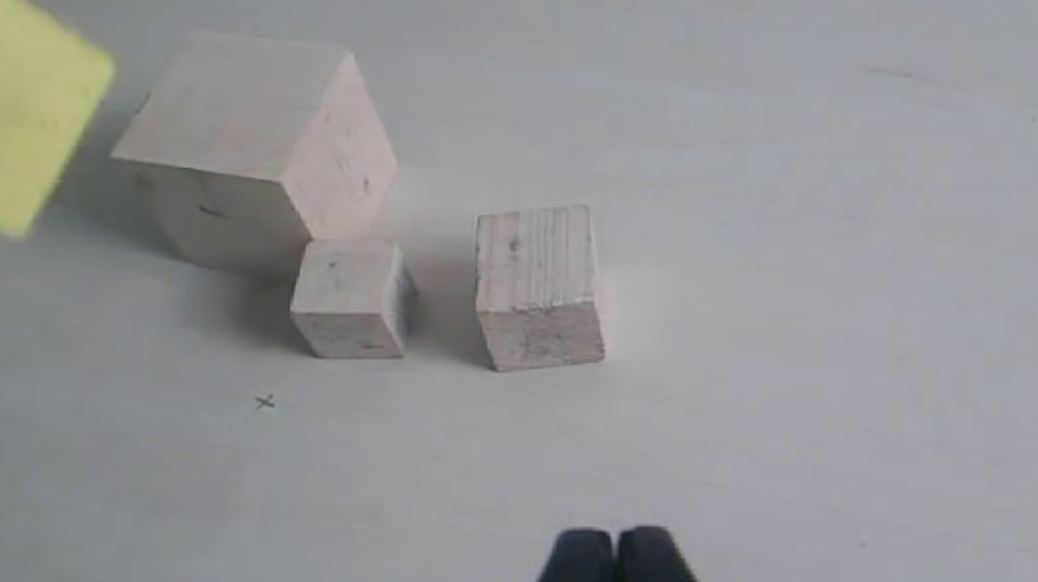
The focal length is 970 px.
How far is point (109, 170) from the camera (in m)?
0.522
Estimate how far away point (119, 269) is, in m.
0.485
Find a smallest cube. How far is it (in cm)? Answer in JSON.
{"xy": [354, 291], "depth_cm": 41.3}
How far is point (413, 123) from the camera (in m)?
0.515
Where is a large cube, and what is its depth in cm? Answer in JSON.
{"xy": [257, 150], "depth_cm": 40.6}
